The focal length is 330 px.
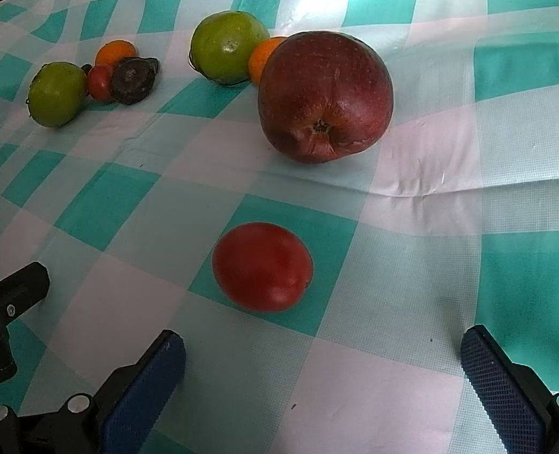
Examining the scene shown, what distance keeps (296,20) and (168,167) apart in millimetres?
163

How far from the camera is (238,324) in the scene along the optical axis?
4.67 inches

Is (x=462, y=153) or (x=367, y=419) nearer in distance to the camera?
(x=367, y=419)

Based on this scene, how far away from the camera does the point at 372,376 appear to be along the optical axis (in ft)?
0.32

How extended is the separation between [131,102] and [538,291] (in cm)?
28.8

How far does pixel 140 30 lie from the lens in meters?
0.28

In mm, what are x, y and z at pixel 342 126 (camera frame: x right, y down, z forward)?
(25, -41, 128)

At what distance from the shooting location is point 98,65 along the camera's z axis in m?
0.24

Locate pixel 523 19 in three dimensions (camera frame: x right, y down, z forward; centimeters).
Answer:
(12.6, -11.8, 11.6)

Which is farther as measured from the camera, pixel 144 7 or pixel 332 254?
pixel 144 7

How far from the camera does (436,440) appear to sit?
0.263 ft

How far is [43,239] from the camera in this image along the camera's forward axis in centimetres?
16.5

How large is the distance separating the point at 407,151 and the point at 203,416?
13.3cm

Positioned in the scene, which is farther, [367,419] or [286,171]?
[286,171]

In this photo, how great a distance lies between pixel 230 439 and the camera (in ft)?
0.31

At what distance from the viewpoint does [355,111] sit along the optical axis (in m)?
0.12

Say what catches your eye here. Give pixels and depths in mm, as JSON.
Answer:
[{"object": "tomato", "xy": [261, 266], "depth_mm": 102}]

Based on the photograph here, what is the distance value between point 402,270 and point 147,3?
357mm
